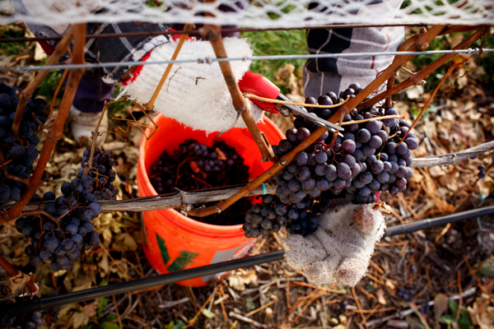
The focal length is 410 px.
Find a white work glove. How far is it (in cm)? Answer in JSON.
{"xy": [194, 85], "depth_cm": 62.7}
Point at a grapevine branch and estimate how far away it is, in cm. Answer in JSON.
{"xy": [334, 119], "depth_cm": 55.0}
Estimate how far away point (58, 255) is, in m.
0.543
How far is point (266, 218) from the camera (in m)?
0.628
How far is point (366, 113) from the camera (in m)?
0.589
